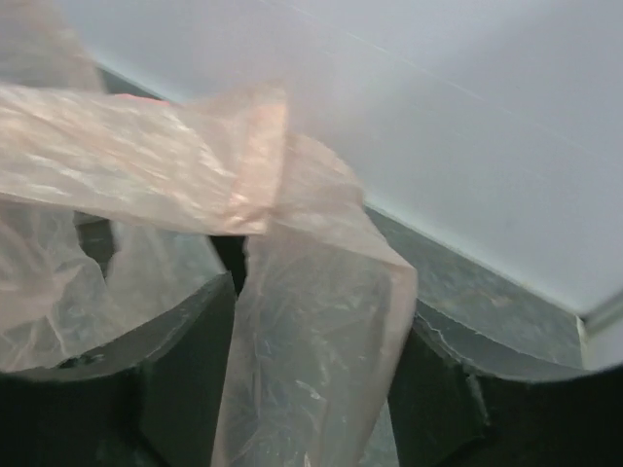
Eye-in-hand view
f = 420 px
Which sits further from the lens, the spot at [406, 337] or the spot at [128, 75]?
spot at [128, 75]
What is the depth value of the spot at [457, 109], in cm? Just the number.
59.6
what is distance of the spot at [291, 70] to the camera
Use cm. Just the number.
66.0
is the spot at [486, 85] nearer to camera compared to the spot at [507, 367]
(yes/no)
no
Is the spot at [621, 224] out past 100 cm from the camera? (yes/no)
no
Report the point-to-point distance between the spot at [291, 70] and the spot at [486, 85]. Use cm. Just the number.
28.8
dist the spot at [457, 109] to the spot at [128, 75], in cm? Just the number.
59.1
